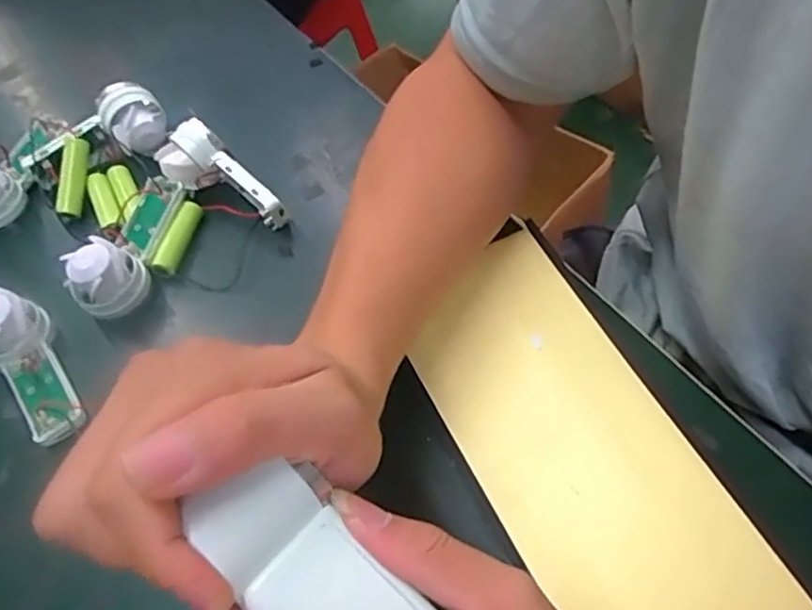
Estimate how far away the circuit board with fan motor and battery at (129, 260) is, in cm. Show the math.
Edge pixels: (76, 303), (194, 202)
True span ≈ 9.0 cm
Apparent span = √((194 - 76)² + (303 - 202)²) = 155 px
Focal length ≈ 650 px
Depth = focal length · true span / apparent span = 650 · 9.0 / 155 = 37.7 cm
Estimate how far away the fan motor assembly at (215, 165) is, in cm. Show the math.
Edge pixels: (173, 131), (278, 230)
True span ≈ 9.0 cm
Apparent span = √((278 - 173)² + (230 - 131)²) = 144 px
Depth = focal length · true span / apparent span = 650 · 9.0 / 144 = 40.6 cm
